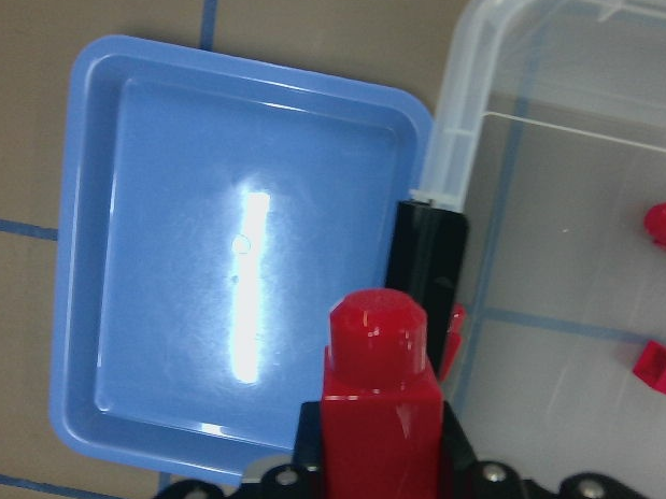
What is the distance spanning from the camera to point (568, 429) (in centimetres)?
41.1

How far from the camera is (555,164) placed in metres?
0.373

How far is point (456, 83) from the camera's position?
0.214m

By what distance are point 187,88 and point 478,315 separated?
0.284 m

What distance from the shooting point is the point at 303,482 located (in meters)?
0.112

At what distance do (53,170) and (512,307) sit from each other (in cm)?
37.8

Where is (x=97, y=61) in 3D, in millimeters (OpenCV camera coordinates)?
(-164, -131, 350)

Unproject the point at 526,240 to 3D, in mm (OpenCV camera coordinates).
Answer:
(149, -7, 384)

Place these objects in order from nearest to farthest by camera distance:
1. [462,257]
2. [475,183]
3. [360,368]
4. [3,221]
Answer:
[360,368] < [462,257] < [475,183] < [3,221]

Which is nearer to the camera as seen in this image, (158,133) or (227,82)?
(227,82)

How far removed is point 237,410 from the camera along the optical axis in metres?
0.424

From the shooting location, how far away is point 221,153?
1.261 feet

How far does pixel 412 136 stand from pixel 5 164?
0.318m

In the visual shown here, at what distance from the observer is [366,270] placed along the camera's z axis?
0.395 meters

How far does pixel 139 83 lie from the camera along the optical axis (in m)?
0.376

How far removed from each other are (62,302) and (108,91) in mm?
163

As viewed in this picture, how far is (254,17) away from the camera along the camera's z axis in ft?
1.200

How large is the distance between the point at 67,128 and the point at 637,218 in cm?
42.7

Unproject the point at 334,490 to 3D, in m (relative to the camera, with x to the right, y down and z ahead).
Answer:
(0.000, 0.066, 0.136)

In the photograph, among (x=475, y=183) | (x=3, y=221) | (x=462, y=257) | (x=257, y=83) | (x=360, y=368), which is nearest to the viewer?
(x=360, y=368)

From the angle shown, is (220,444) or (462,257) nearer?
(462,257)

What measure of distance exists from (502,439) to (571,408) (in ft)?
0.202

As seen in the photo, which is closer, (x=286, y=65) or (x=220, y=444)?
(x=286, y=65)
